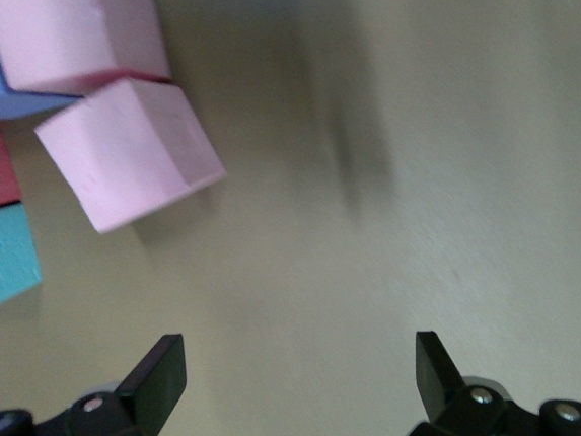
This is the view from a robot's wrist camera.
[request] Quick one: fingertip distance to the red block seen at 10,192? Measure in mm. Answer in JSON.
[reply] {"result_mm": 238}
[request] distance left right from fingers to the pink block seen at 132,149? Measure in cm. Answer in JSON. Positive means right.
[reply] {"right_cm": -9}
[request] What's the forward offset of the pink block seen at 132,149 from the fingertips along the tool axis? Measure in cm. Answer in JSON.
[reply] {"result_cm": 4}
